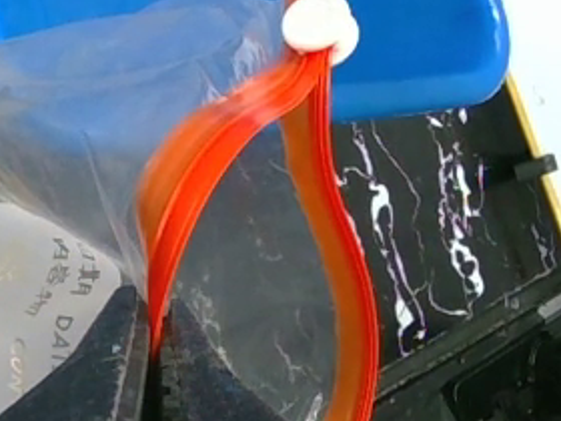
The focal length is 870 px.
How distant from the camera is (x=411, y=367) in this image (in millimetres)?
567

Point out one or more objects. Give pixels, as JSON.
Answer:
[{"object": "zipper", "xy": [223, 139]}, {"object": "white slider", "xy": [319, 21]}]

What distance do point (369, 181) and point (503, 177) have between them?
145mm

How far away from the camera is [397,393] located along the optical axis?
55.4 centimetres

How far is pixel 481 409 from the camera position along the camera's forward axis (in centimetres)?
59.7

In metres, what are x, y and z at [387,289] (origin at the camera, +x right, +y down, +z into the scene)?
(0.066, 0.050, 0.567)

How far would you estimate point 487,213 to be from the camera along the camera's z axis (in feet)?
2.13

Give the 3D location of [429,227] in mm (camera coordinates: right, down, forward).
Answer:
(98, 11, 604)

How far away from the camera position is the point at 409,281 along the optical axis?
0.58 m

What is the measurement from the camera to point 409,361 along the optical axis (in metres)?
0.57

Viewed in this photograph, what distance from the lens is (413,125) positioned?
2.007 ft

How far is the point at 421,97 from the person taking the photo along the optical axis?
43.2 cm
